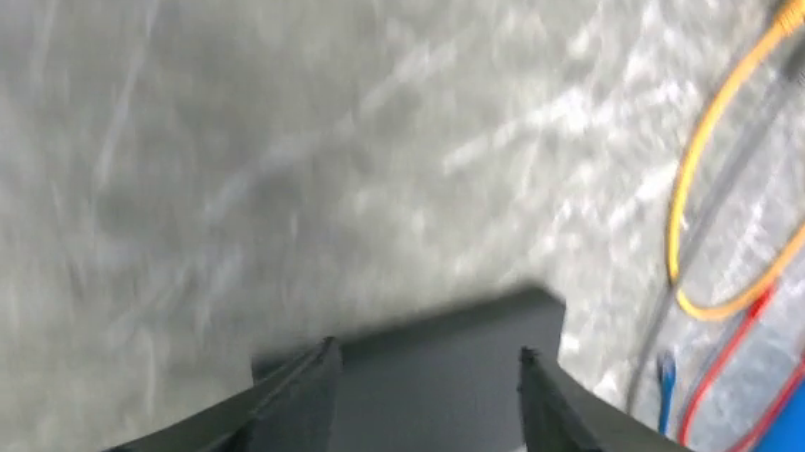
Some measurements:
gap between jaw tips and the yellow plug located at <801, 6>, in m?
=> approx 0.311 meters
